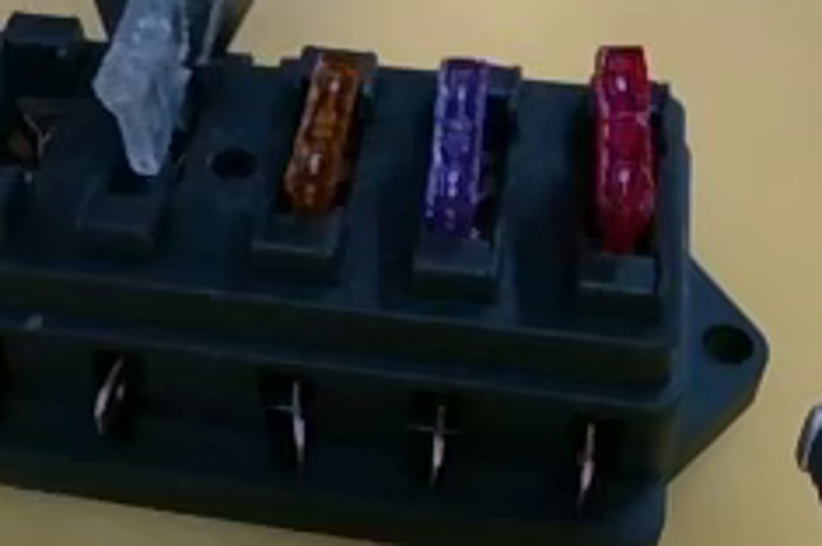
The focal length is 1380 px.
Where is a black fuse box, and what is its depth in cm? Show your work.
Position in the image: (50, 316)
Opposite edges: (247, 518), (299, 59)
Span in the image = √((299 - 247)² + (518 - 59)²) = 462 px
Actual span ≈ 4.8 cm
Distance = focal length · actual span / span in the image = 1380 · 4.8 / 462 = 14.3 cm
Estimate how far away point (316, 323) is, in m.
0.131
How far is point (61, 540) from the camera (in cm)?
14.9
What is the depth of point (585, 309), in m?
0.126
